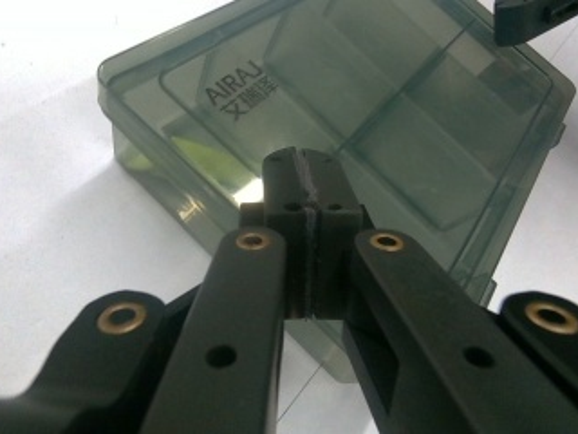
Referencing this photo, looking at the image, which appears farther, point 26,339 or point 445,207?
point 445,207

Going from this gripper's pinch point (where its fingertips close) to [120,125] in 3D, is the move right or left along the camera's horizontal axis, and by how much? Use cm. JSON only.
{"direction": "left", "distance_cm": 5.4}

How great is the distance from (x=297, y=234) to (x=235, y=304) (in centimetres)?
2.9

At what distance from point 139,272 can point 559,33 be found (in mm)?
404

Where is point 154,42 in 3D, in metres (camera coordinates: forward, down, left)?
(0.131, -0.059, 0.046)

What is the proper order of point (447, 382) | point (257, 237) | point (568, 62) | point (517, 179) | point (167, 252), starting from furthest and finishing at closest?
point (568, 62) > point (517, 179) > point (167, 252) > point (257, 237) > point (447, 382)

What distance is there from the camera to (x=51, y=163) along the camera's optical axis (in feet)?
0.468

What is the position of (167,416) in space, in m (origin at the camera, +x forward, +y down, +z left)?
(0.045, 0.023, 0.014)

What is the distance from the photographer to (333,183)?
0.323ft

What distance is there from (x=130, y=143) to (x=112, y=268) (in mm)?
44

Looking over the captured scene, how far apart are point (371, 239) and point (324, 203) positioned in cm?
1.5

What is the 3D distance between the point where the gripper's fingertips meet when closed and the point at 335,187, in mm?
16

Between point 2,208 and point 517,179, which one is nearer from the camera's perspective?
point 2,208

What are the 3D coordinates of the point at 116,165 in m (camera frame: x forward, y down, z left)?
(0.152, -0.020, 0.068)

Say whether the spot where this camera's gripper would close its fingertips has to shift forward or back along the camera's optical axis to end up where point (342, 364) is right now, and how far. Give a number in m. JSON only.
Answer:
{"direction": "forward", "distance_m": 0.034}

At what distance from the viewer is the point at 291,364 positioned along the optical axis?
0.145m

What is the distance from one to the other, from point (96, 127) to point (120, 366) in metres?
0.130

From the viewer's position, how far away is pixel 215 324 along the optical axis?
59mm

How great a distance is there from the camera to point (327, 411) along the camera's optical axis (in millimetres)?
143

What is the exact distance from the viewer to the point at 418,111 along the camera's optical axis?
0.205 m

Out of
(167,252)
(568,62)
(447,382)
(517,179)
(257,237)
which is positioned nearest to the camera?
(447,382)

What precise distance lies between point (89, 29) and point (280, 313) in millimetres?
172

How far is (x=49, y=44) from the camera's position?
0.163 m

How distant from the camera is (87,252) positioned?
0.441 ft

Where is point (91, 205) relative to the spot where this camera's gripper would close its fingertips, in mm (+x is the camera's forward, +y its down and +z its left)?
(34, 0, 73)

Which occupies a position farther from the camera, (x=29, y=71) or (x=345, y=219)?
(x=29, y=71)

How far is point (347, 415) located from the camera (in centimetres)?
14.5
